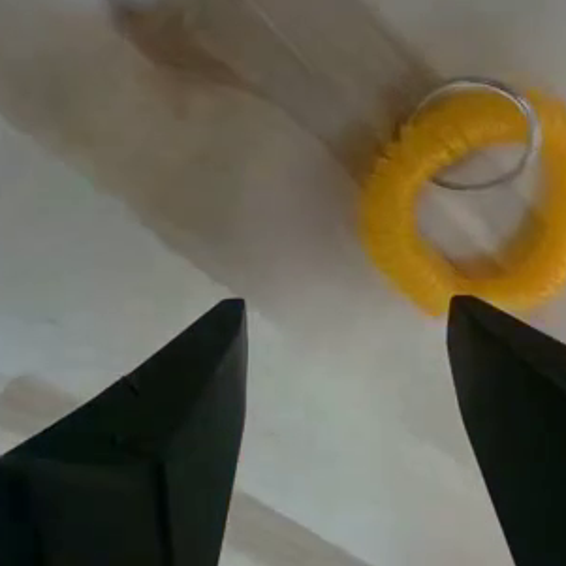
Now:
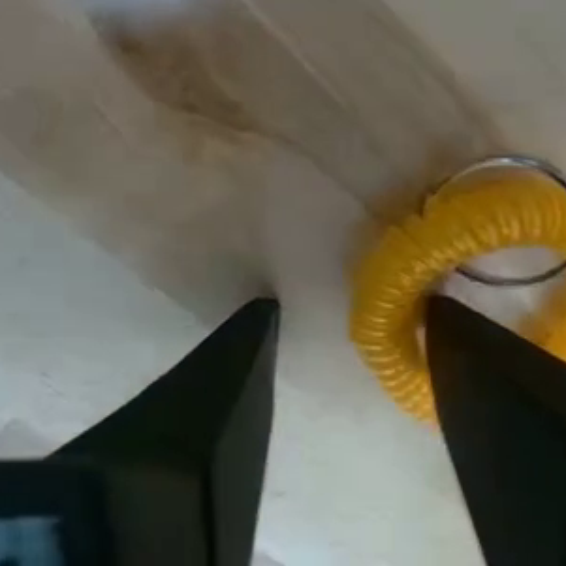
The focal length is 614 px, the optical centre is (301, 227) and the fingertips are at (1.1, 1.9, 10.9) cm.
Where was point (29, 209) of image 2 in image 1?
[44, 165]
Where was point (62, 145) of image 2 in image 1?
[73, 105]
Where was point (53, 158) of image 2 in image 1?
[65, 118]
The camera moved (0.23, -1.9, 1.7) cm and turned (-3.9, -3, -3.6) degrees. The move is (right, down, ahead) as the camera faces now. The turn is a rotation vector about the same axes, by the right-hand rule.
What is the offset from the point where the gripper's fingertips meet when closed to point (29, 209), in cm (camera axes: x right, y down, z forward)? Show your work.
Match in image 1: (44, 165)
Lens distortion: small
Without the rotation = (44, 165) rotated by (3.9, 3, 3.6) degrees = (84, 109)
Disparity in y = 109 - 209 = -100 px
Pixels from centre = 109 - 227 = -118 px
Depth = (focal length · move down - pixels from centre · move ahead) / disparity = (614 · (-1.9) - (-118) · 1.7) / (-100) = (-1166.6 - (-200.6)) / (-100) = -966 / (-100) = 9.7 cm
Right of the camera = (x - centre x) · depth / focal length = (29 - 301) · 9.7 / 614 = -4.3 cm
Down from the camera = (y - centre y) · depth / focal length = (209 - 227) · 9.7 / 614 = -0.3 cm
From the fingertips = (right, down, depth) - fingertips = (-4.3, -0.3, 9.7) - (1.1, 1.9, 10.9) = (-5.4, -2.2, -1.2) cm
Between the fingers? no
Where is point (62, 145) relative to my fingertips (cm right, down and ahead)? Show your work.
Match in image 1: (73, 105)
Lens distortion: small
Without the rotation = (73, 105) rotated by (3.9, 3, 3.6) degrees = (115, 50)
Disparity in y = 50 - 145 = -95 px
Pixels from centre = 50 - 227 = -177 px
Depth = (focal length · move down - pixels from centre · move ahead) / disparity = (614 · (-1.9) - (-177) · 1.7) / (-95) = (-1166.6 - (-300.9)) / (-95) = -865.7 / (-95) = 9.1 cm
Right of the camera = (x - centre x) · depth / focal length = (62 - 301) · 9.1 / 614 = -3.5 cm
Down from the camera = (y - centre y) · depth / focal length = (145 - 227) · 9.1 / 614 = -1.2 cm
From the fingertips = (right, down, depth) - fingertips = (-3.5, -1.2, 9.1) - (1.1, 1.9, 10.9) = (-4.6, -3.1, -1.8) cm
Between the fingers? no
